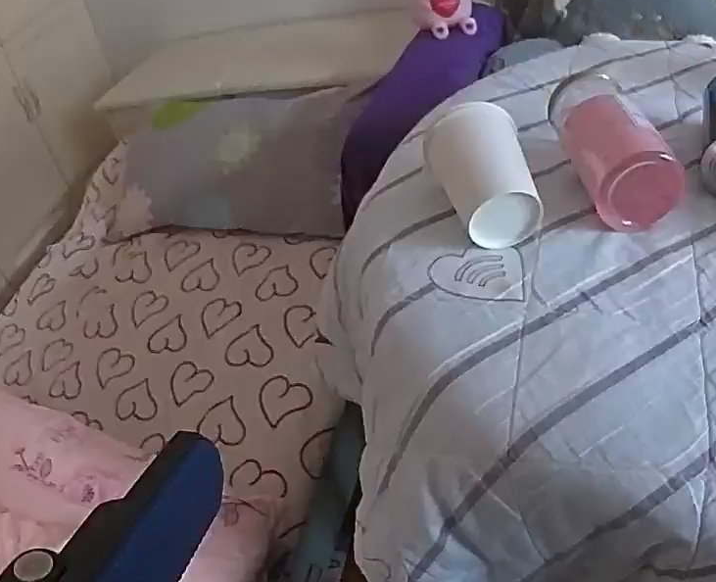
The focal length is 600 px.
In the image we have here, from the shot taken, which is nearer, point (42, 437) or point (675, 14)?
point (42, 437)

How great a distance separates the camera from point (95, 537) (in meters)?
0.083

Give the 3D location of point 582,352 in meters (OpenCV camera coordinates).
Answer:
(0.126, 0.036, 0.326)

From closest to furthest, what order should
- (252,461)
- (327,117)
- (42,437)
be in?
(42,437) → (252,461) → (327,117)

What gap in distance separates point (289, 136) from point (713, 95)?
35.21 inches

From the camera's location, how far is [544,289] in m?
0.367

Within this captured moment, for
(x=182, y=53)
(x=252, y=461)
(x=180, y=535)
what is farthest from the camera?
(x=182, y=53)

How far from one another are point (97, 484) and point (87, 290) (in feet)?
2.273

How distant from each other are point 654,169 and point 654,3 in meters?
0.790

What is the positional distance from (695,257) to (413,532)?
0.261m

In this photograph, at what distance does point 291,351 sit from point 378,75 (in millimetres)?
622

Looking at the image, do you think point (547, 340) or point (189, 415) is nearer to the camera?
point (547, 340)

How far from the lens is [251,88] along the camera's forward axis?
1.366m

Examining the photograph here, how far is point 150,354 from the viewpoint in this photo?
41.69 inches

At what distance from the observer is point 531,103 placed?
536 mm

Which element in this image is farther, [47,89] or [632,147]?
[47,89]

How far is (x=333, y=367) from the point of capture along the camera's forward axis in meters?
0.577

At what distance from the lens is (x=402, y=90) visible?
91.2 cm

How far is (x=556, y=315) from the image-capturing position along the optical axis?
0.350m

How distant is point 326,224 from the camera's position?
3.761ft

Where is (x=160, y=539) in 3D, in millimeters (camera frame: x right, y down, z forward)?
(-34, 41, 92)

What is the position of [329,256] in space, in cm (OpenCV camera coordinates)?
(-5.3, -6.3, 111.2)

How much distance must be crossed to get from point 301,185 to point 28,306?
2.370ft
